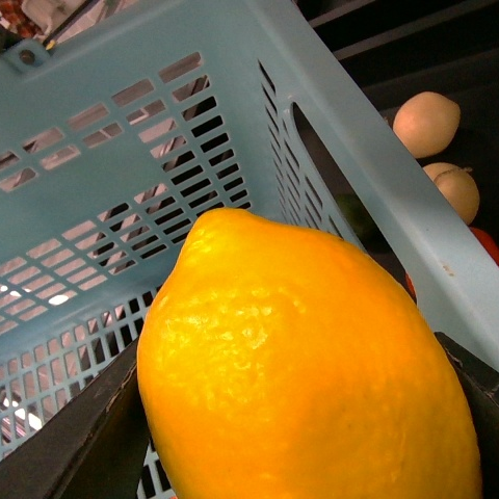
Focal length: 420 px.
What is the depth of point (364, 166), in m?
0.144
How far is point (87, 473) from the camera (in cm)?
6.4
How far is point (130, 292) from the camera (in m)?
0.360
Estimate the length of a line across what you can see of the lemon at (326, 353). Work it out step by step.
Actual size ~ 5.8 cm
Endpoints: (137, 353), (444, 353)
Size in pixels = 444 - 137 = 307 px
